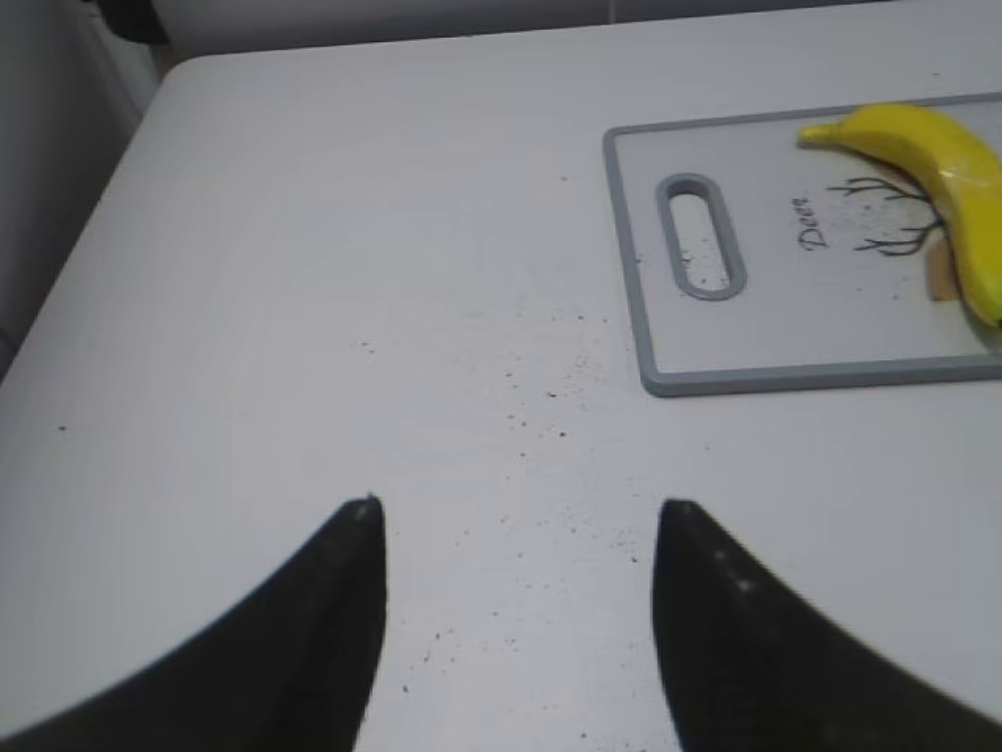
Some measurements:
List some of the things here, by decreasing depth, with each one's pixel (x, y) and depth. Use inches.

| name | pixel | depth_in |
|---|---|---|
| yellow banana | [955, 168] | 17.0 |
| gray cutting board | [819, 304] | 16.5 |

